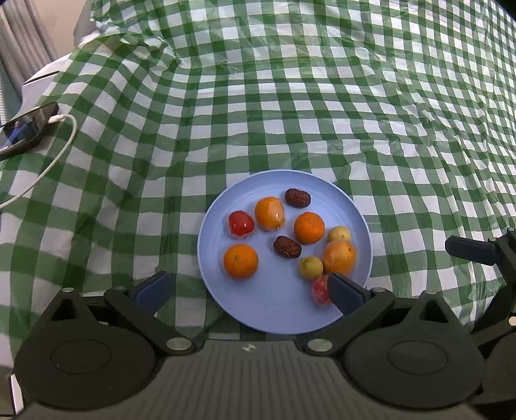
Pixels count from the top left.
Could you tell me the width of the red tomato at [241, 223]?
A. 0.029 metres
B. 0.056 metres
A
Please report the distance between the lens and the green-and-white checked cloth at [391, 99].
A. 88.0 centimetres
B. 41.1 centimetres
B
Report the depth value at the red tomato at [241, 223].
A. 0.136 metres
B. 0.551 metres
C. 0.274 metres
C
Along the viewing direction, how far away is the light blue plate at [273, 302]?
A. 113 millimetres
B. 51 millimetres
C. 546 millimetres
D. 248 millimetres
D
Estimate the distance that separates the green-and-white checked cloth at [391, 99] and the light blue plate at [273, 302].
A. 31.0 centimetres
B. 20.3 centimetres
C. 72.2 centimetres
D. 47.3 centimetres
D
